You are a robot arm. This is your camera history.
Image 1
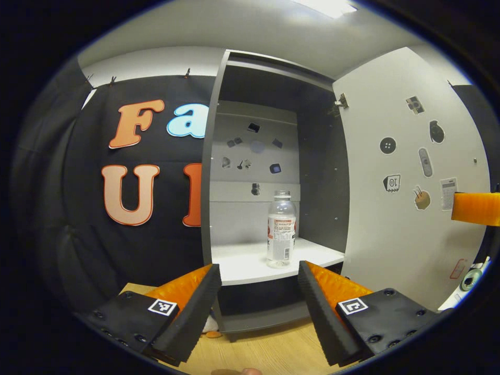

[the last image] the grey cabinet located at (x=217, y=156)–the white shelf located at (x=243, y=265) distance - 16 inches
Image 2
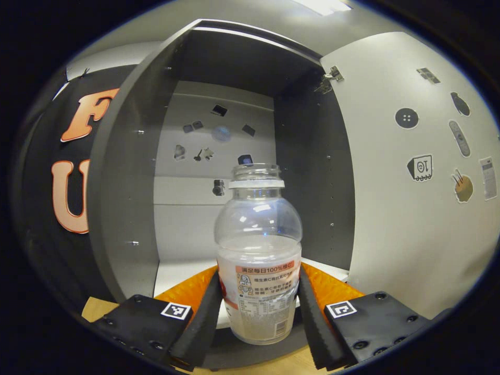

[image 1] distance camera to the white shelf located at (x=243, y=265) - 14 inches
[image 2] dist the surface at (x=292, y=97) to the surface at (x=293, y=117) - 4 inches
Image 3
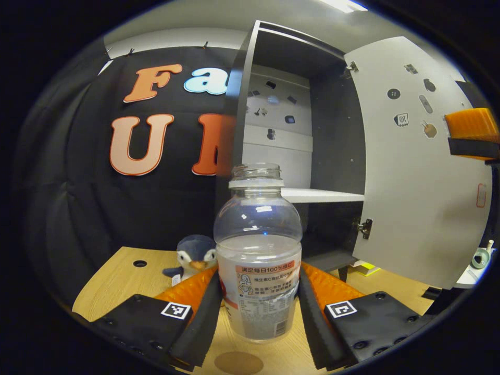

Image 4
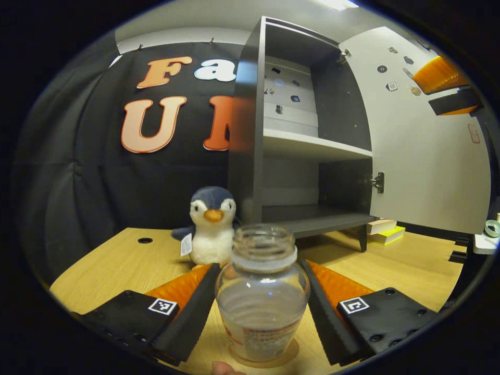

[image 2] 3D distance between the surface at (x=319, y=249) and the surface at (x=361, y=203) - 7 inches
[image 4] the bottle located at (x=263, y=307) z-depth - 3 inches
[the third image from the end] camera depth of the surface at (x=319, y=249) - 13 inches
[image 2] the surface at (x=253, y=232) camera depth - 4 inches
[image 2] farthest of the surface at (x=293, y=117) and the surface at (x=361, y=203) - the surface at (x=293, y=117)
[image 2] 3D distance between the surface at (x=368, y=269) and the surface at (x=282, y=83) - 24 inches
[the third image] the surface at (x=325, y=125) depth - 22 inches
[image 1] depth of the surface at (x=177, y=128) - 28 inches
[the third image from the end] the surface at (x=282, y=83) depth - 17 inches
